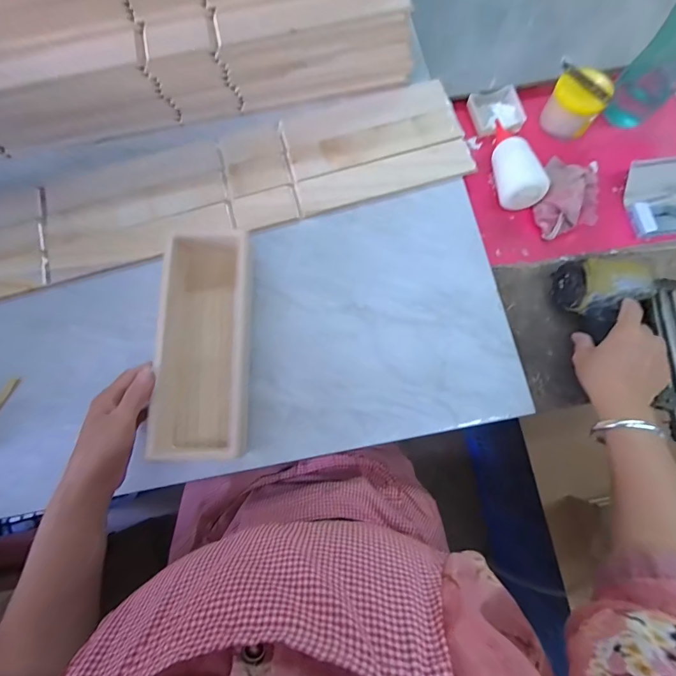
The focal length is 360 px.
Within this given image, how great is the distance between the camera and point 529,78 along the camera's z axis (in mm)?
604

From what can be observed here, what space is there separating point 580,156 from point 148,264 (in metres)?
0.687

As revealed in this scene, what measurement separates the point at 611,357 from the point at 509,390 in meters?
0.117

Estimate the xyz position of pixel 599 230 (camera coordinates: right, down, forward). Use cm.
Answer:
(39.4, -16.2, 54.8)

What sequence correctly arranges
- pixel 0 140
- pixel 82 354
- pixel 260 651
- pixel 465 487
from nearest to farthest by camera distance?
pixel 260 651 → pixel 82 354 → pixel 0 140 → pixel 465 487

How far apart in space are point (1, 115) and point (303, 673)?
31.51 inches

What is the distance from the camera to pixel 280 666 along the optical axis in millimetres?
199

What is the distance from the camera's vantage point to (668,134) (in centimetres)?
58.4

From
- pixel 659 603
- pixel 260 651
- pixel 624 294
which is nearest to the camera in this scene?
pixel 260 651

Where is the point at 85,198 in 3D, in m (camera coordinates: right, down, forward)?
(-0.395, -0.218, 0.568)

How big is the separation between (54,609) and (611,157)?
918 mm

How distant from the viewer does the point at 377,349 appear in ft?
1.650

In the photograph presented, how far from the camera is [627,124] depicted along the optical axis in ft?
1.923

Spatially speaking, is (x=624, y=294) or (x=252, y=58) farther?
(x=252, y=58)

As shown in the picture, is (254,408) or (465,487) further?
(465,487)

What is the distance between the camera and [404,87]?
1.976 ft

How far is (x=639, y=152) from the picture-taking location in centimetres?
57.6

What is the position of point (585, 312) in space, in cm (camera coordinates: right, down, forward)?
(32.3, -3.4, 47.5)

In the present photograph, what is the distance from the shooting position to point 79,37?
68.0 centimetres

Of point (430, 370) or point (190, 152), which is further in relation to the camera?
point (190, 152)

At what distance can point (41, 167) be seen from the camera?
569 mm

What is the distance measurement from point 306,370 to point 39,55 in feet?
2.300

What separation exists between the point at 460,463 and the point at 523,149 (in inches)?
33.23
